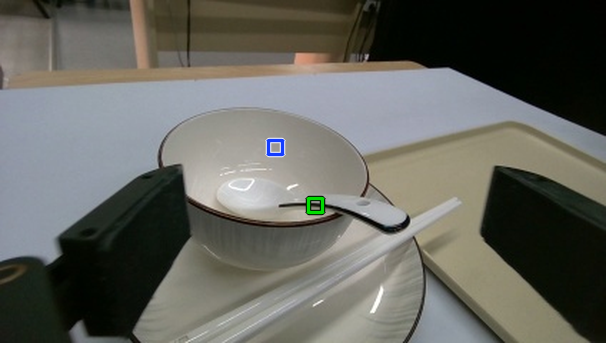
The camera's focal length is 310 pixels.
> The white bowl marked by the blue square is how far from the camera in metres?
Around 0.226m
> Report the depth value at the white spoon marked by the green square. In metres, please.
Around 0.151m
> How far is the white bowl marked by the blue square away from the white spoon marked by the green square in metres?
Around 0.086m
